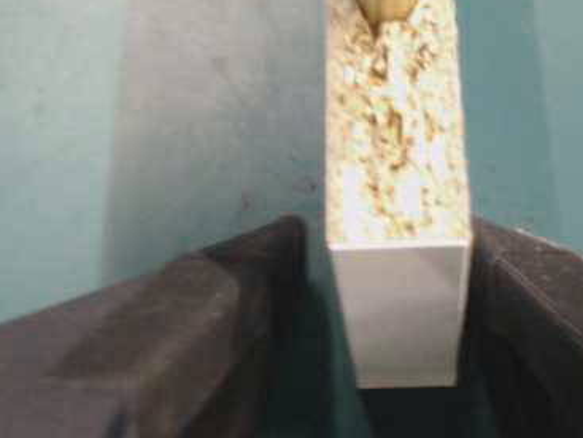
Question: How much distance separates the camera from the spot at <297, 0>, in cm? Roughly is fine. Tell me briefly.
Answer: The z-distance from the camera to the spot at <297, 0> is 17 cm.

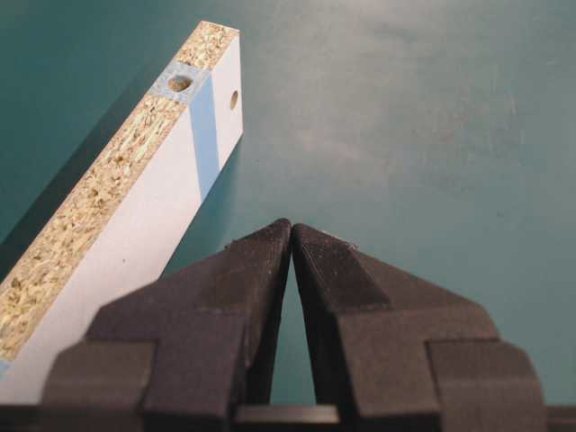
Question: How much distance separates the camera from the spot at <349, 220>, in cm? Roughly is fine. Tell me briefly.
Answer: The z-distance from the camera to the spot at <349, 220> is 22 cm.

